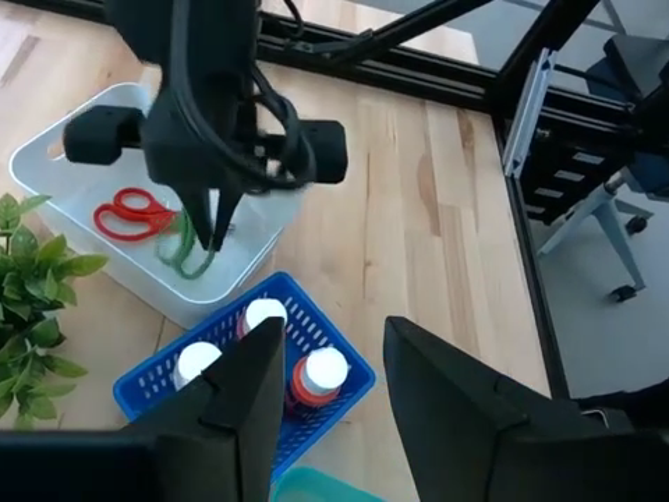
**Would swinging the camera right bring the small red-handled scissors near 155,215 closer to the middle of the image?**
No

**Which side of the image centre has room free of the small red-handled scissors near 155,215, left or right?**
Right

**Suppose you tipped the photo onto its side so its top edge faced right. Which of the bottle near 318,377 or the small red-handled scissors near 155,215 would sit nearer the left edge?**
The bottle

